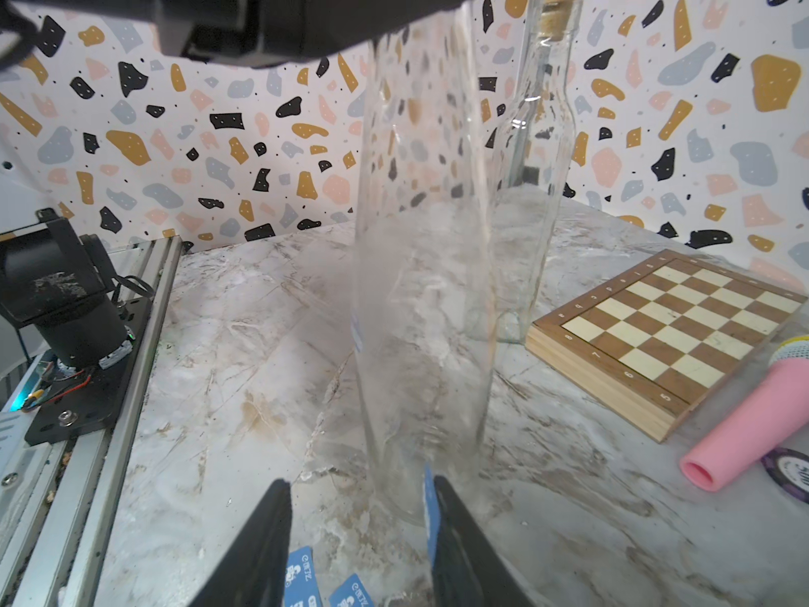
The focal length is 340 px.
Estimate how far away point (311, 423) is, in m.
0.292
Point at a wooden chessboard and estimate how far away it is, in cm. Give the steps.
Location: (647, 340)
Opposite edges: (620, 274), (723, 380)
Apparent size = √((723 - 620)² + (380 - 274)²) = 148 px
True size ≈ 13.4 cm
Distance from the camera = focal length × true size / apparent size = 340 × 13.4 / 148 = 30.8 cm
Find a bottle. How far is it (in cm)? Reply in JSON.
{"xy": [536, 131], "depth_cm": 25.1}
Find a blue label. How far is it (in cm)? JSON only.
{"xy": [297, 584], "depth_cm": 20.2}
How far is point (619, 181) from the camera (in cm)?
57.3
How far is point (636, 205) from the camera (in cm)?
55.5
